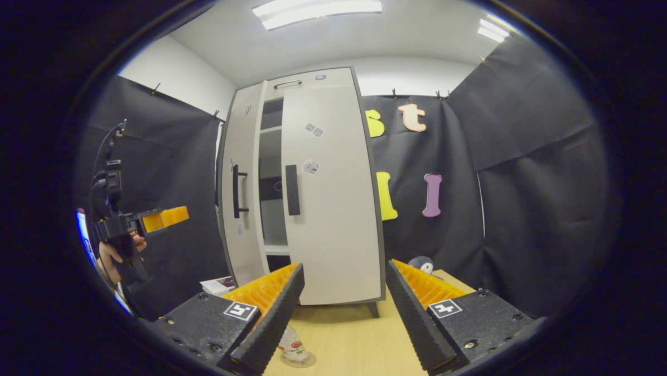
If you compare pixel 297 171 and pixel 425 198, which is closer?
pixel 297 171

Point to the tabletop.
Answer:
(350, 346)

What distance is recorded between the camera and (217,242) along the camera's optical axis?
3.153 feet

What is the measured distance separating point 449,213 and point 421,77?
4.226ft

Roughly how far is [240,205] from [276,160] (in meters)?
0.450

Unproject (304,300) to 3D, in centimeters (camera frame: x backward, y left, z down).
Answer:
(-44.3, 9.4, 39.1)

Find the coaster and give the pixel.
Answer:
(309, 360)

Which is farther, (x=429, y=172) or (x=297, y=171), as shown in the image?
(x=429, y=172)

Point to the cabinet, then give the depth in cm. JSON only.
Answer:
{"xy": [311, 78], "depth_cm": 58.5}

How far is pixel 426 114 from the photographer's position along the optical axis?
1052mm

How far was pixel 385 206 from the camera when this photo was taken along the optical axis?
1.002m

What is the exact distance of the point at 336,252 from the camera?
0.464 meters

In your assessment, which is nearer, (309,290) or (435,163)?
(309,290)

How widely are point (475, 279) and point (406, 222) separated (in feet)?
2.706

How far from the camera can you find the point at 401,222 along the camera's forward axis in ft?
3.268

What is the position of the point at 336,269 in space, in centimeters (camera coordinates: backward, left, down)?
(-45.8, -0.7, 25.8)

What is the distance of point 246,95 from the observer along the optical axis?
58.7 centimetres

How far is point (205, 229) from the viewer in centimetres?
90.0

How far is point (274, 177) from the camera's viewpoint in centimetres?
85.6

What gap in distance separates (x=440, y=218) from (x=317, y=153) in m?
0.926
